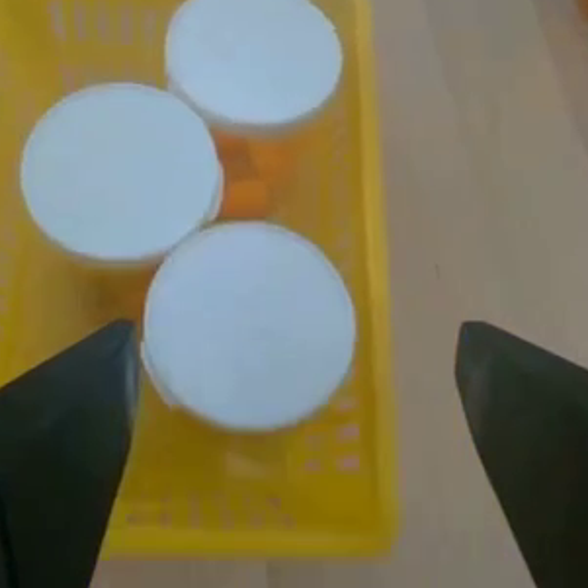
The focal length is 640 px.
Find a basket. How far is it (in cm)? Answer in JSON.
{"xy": [28, 42], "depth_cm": 19.2}
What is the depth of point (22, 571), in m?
0.067
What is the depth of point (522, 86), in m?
0.245
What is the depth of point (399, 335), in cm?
20.4
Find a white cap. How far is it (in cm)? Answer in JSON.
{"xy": [249, 317], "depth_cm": 13.3}
